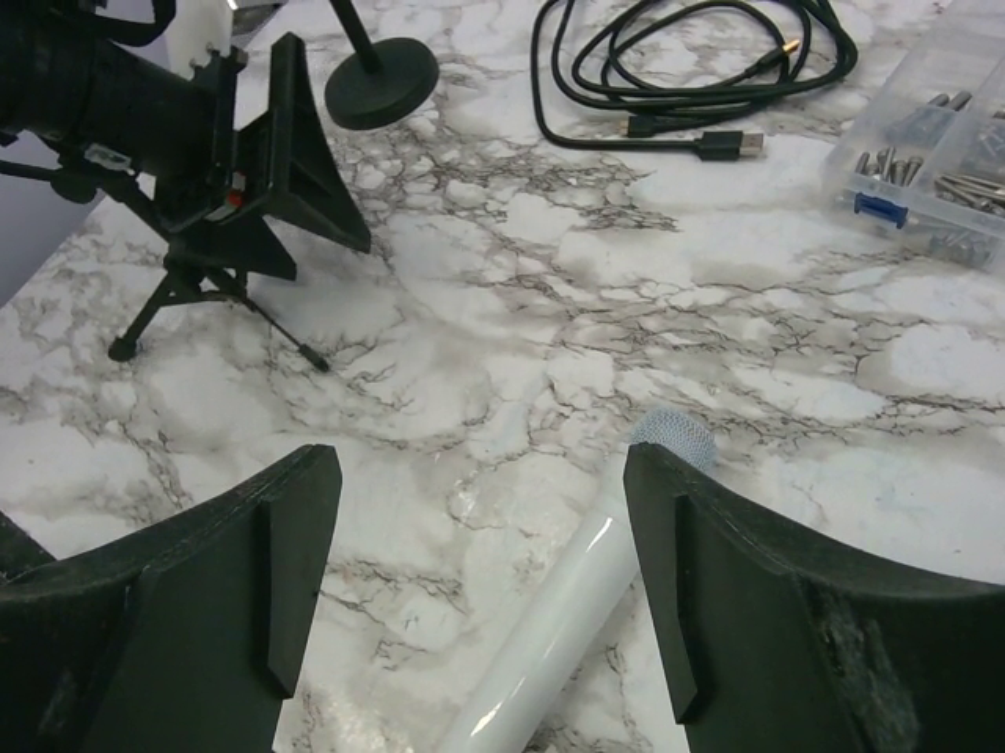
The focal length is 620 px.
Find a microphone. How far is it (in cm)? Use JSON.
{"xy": [594, 571], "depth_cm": 28.1}
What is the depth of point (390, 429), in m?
0.388
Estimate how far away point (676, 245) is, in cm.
39.7
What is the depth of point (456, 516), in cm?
34.8
